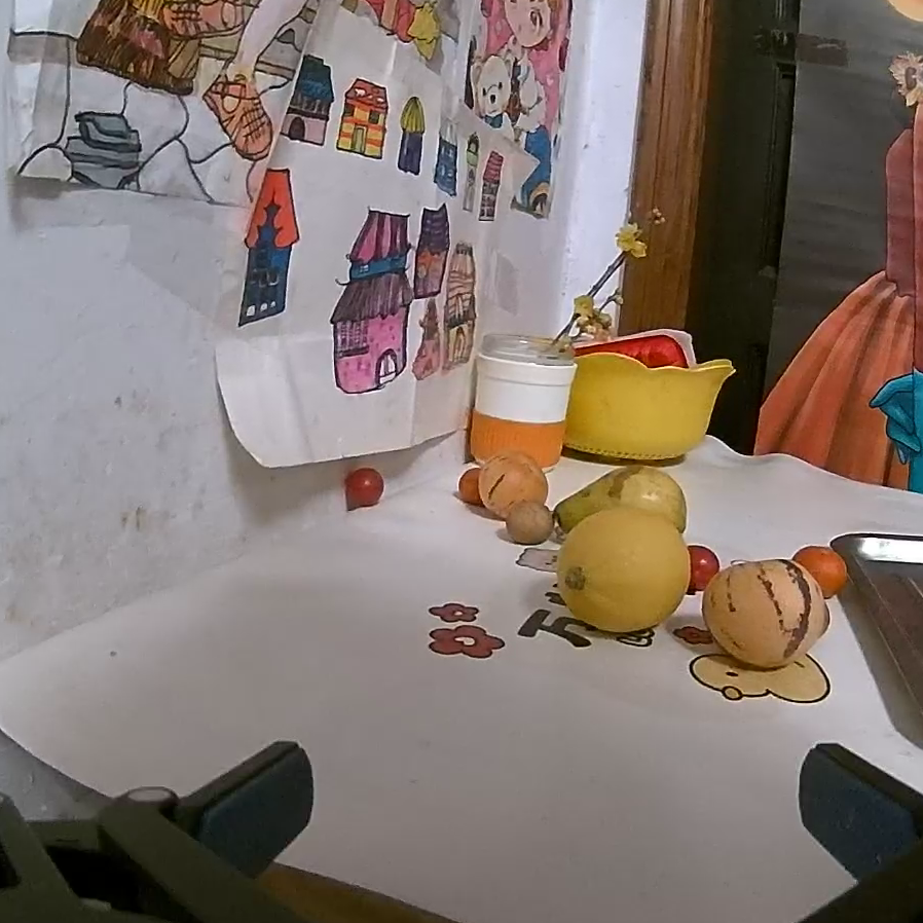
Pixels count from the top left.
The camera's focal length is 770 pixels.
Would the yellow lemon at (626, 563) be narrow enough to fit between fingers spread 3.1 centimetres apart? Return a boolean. False
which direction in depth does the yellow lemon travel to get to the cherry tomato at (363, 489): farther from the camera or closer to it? Farther.
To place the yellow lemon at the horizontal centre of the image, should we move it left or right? Left.
